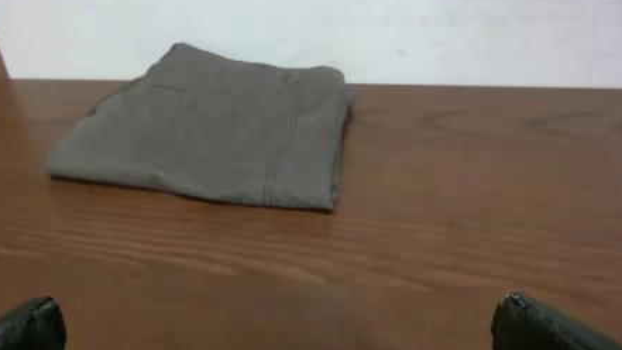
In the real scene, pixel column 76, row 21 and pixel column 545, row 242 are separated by 24 inches, point to point.
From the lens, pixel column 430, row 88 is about 23 inches away.
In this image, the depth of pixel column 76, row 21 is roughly 24 inches.
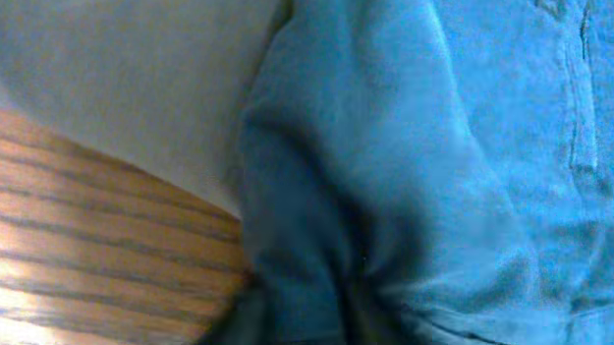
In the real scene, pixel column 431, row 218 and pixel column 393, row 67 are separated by 2 inches, point to point.
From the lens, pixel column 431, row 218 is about 5 inches away.
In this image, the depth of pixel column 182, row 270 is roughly 5 inches.
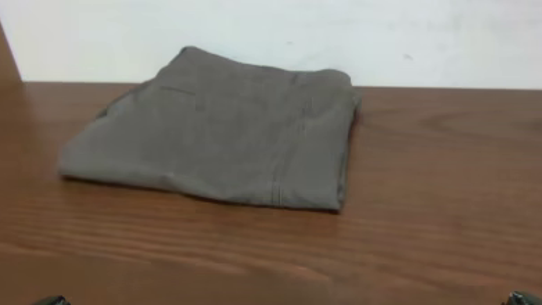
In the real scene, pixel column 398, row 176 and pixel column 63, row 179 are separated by 13 inches, point to point.
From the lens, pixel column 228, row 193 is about 16 inches away.
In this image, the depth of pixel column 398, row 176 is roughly 17 inches.
